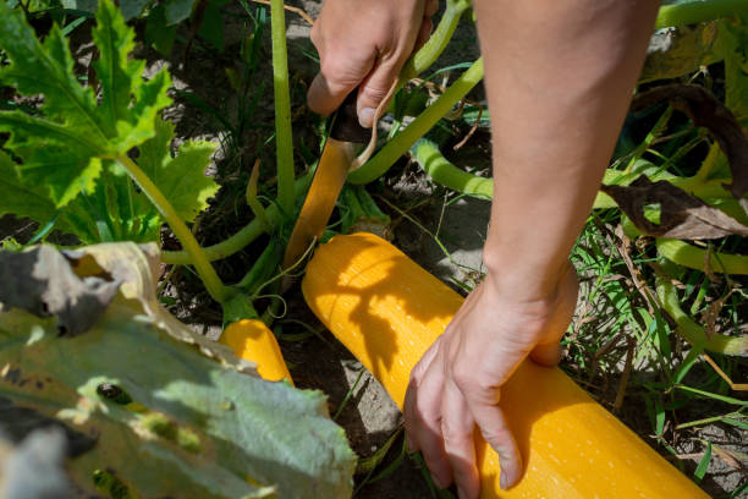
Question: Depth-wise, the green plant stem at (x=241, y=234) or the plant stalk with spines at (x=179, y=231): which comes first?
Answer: The plant stalk with spines

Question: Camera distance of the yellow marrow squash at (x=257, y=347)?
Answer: 0.824 meters

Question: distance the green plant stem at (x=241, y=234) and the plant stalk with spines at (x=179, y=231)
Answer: 0.156 meters

